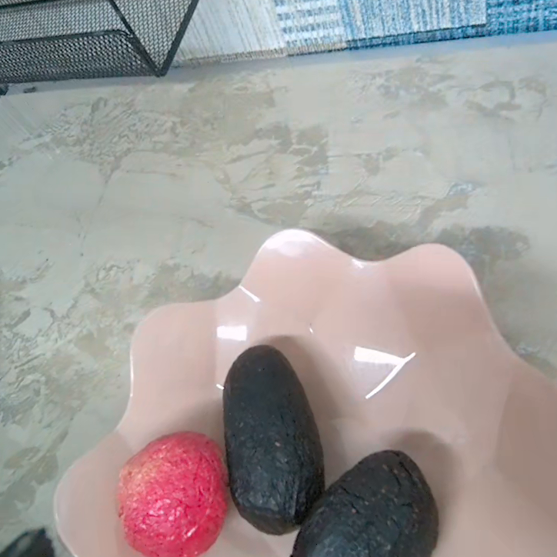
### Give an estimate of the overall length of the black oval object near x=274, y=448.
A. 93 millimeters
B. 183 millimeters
A. 93 millimeters

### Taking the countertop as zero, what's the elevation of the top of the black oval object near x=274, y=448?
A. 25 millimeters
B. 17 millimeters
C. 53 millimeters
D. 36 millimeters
C. 53 millimeters

